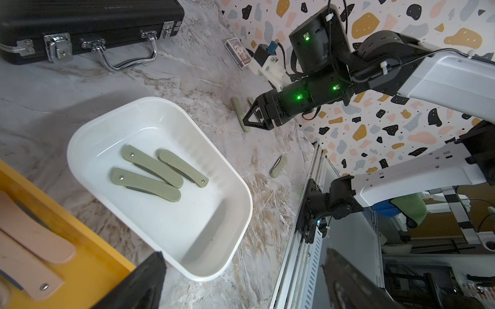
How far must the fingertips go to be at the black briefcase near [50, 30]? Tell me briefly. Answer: About 33.0 centimetres.
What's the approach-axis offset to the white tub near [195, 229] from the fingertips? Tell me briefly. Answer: About 15.0 centimetres, forward only.
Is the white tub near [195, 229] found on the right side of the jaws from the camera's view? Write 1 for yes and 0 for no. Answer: 0
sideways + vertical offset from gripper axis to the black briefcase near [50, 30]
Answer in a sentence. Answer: It's 23.6 centimetres left and 12.5 centimetres up in the gripper's frame.
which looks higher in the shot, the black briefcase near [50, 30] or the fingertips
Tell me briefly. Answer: In the shot, the black briefcase near [50, 30] appears higher than the fingertips.
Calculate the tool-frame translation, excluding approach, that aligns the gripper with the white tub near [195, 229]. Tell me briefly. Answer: Move the gripper 8.4 centimetres left and 14.0 centimetres down.
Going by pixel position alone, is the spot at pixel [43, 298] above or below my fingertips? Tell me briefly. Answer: The spot at pixel [43, 298] appears below the fingertips in the photo.
